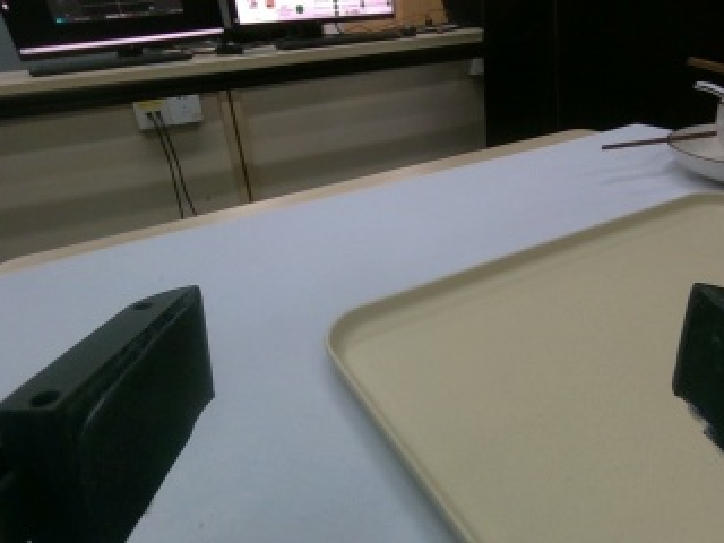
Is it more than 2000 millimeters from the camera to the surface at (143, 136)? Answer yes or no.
No
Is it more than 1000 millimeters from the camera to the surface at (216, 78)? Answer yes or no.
Yes
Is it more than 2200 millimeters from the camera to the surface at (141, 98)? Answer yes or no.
No
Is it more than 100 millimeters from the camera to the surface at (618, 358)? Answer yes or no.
Yes
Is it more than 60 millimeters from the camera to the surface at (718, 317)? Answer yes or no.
Yes
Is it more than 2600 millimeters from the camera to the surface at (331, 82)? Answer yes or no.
No
